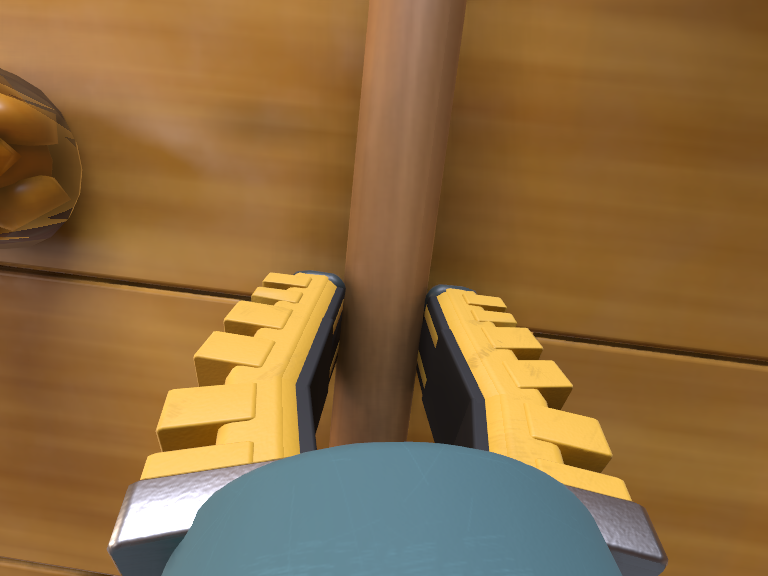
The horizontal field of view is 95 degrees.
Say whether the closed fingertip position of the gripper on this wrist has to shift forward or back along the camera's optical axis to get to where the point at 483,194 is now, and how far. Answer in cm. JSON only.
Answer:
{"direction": "forward", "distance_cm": 3.2}

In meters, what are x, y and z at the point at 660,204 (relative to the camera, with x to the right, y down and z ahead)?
(0.114, -0.034, 0.146)

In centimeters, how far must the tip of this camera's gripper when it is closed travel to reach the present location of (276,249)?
7.1

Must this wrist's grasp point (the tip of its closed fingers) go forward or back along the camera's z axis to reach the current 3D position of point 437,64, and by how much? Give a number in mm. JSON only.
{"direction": "back", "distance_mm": 17}

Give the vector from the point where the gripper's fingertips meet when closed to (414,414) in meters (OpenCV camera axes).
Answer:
(0.015, 0.044, 0.049)

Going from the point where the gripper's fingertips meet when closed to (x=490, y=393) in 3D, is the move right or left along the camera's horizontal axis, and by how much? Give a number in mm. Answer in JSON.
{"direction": "right", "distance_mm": 25}

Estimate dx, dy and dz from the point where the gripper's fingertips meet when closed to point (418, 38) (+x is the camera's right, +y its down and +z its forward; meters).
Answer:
(0.010, -0.085, -0.020)

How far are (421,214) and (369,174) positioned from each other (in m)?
0.020

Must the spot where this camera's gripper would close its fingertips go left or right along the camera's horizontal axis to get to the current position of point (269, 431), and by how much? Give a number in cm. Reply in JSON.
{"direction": "left", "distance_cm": 1.9}

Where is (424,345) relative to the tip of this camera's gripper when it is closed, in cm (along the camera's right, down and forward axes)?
(1.4, 0.3, 0.0)

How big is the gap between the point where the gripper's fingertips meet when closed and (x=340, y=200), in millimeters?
67

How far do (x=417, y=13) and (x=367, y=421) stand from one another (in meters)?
0.121

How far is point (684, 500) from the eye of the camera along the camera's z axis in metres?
0.165

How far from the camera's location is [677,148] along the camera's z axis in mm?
142

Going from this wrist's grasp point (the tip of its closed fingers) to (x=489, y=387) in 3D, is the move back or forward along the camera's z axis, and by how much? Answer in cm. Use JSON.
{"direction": "back", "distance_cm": 3.6}

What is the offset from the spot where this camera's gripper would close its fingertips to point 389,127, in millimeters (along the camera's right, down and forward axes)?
(2, -62, -16)

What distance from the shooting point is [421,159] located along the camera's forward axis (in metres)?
0.104

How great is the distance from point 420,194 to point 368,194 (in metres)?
0.016

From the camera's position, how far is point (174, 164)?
0.510ft

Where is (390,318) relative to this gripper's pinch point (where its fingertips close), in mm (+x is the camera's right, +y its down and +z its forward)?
(3, -6, -7)
